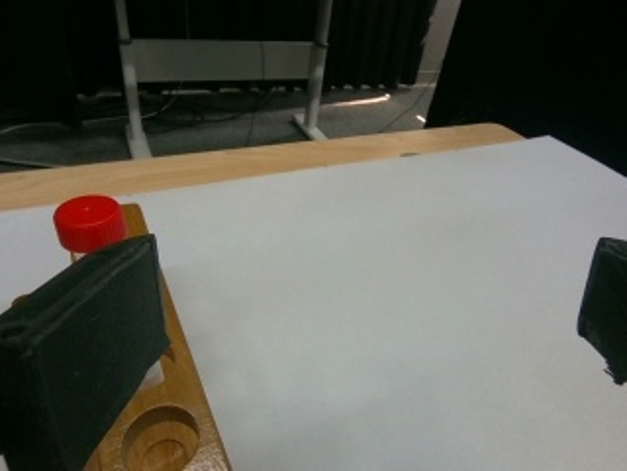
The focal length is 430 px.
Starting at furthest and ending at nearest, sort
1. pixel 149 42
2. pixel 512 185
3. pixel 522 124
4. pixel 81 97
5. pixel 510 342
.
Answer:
pixel 81 97, pixel 149 42, pixel 522 124, pixel 512 185, pixel 510 342

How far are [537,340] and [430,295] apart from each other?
0.08m

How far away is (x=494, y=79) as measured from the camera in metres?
1.32

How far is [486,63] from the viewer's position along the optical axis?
1.34m

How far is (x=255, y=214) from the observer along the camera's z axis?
1.248 feet

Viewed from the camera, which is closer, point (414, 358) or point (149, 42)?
point (414, 358)

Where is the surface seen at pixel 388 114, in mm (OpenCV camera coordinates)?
(412, -657, 2308)

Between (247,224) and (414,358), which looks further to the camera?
(247,224)

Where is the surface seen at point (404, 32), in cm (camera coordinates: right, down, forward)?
(52.0, -115.6, 239.9)

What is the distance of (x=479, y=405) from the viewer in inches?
10.02

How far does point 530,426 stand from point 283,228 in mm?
232

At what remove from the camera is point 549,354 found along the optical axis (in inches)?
11.56

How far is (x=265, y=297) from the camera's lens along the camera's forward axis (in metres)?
0.30

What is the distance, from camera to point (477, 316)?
0.31 metres

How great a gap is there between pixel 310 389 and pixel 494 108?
1348mm

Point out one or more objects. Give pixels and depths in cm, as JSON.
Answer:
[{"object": "wooden rack", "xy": [165, 413], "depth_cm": 14.2}, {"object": "single red-capped tube", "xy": [91, 224], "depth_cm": 14.0}]

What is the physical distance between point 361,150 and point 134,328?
0.51m

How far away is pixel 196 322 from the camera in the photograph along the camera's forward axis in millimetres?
278
